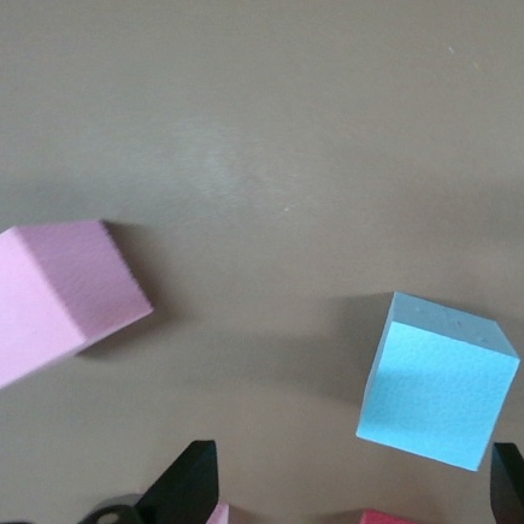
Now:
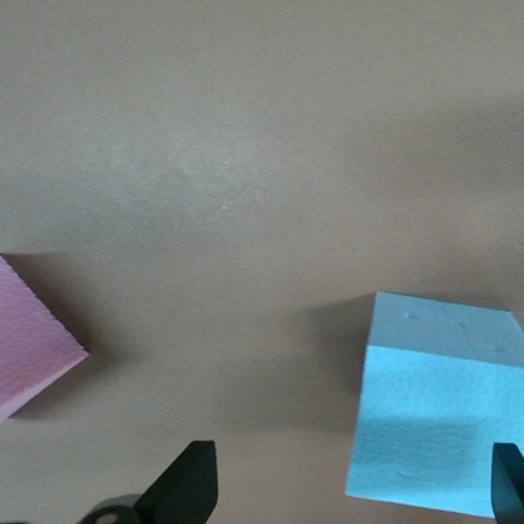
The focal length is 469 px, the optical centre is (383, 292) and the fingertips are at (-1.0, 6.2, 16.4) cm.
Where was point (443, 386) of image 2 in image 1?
[442, 359]
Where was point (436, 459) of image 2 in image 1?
[429, 415]
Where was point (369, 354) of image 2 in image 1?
[391, 328]
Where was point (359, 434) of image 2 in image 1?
[374, 388]
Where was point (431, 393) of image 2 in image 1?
[432, 363]
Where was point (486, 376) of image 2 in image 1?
[473, 356]
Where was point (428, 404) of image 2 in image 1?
[428, 372]
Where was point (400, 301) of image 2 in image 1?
[412, 300]
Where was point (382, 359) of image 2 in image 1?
[400, 333]
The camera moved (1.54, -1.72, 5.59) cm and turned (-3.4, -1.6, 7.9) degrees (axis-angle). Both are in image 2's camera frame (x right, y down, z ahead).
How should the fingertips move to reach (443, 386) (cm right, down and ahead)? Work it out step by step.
In image 1: (442, 359)
Lens distortion: small
Corrected for the turn = (442, 359) rotated by (3.4, 1.6, -7.9) degrees = (462, 322)
Disparity in y = 322 - 386 = -64 px
Pixels from centre = 322 - 292 = 30 px
Depth = (focal length * move down - pixels from centre * move ahead) / disparity = (469 * (-1.72) - 30 * 5.59) / (-64) = (-806.68 - 167.7) / (-64) = -974.38 / (-64) = 15.2 cm
Right of the camera = (x - centre x) * depth / focal length = (443 - 383) * 15.2 / 469 = 1.9 cm
Down from the camera = (y - centre y) * depth / focal length = (386 - 292) * 15.2 / 469 = 3.0 cm
From the fingertips = (right, down, depth) - fingertips = (1.9, 3.0, 15.2) - (-1.0, 6.2, 16.4) = (2.9, -3.2, -1.2) cm
Would the fingertips close on that exact spot? no
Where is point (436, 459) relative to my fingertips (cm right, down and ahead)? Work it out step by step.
In image 1: (429, 415)
Lens distortion: small
Corrected for the turn = (429, 415) rotated by (3.4, 1.6, -7.9) degrees = (456, 378)
Disparity in y = 378 - 459 = -81 px
Pixels from centre = 378 - 292 = 86 px
Depth = (focal length * move down - pixels from centre * move ahead) / disparity = (469 * (-1.72) - 86 * 5.59) / (-81) = (-806.68 - 480.74) / (-81) = -1287.42 / (-81) = 15.9 cm
Right of the camera = (x - centre x) * depth / focal length = (436 - 383) * 15.9 / 469 = 1.8 cm
Down from the camera = (y - centre y) * depth / focal length = (459 - 292) * 15.9 / 469 = 5.7 cm
From the fingertips = (right, down, depth) - fingertips = (1.8, 5.7, 15.9) - (-1.0, 6.2, 16.4) = (2.8, -0.5, -0.5) cm
Would the fingertips close on that exact spot? maybe
